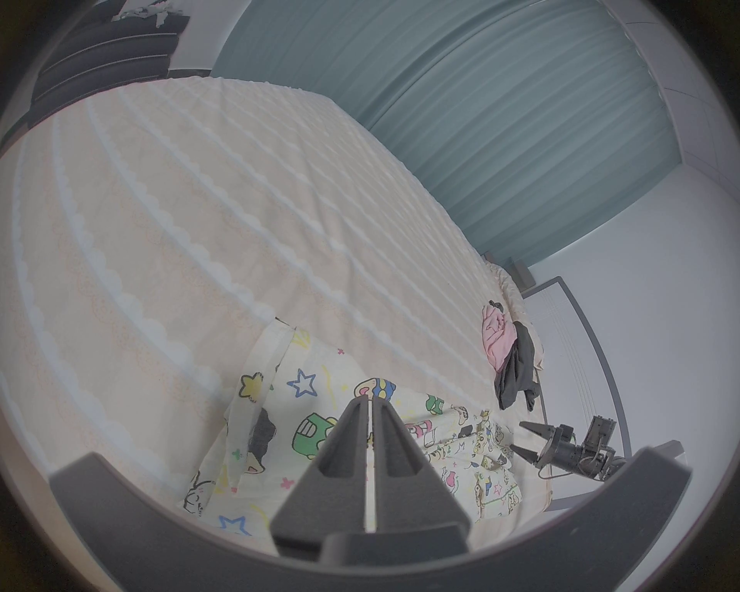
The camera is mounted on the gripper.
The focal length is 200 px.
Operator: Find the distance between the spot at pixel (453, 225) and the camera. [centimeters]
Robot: Roughly 106.1 centimeters from the viewpoint.
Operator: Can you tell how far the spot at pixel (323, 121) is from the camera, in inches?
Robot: About 21.7 inches from the camera.
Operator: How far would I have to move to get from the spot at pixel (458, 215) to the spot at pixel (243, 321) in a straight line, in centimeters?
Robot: Roughly 159.3 centimeters.
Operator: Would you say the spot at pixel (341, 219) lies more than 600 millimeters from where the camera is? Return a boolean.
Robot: False
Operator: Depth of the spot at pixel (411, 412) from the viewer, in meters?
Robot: That's 0.227 meters.
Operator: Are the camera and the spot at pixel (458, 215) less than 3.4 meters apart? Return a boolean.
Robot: True
